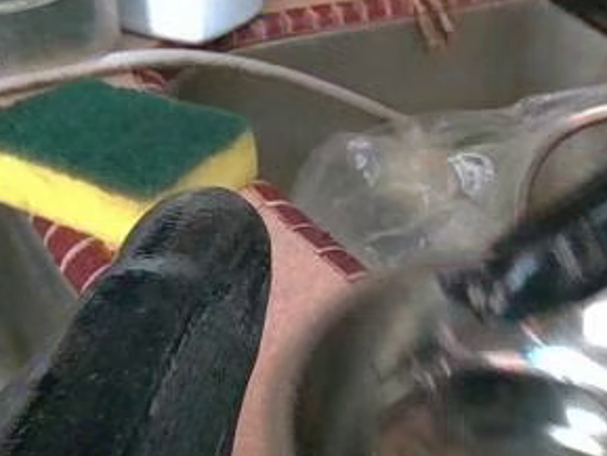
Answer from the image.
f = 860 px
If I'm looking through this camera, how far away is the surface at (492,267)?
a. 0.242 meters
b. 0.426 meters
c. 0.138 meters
a
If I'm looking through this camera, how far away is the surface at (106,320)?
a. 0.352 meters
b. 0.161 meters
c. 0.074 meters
c
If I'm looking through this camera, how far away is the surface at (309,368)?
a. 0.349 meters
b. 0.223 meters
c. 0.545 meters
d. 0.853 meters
b
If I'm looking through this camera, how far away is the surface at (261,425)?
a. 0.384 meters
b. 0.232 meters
b
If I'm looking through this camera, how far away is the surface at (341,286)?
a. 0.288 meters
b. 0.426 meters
a
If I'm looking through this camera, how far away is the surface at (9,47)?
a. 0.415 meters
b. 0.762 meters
a
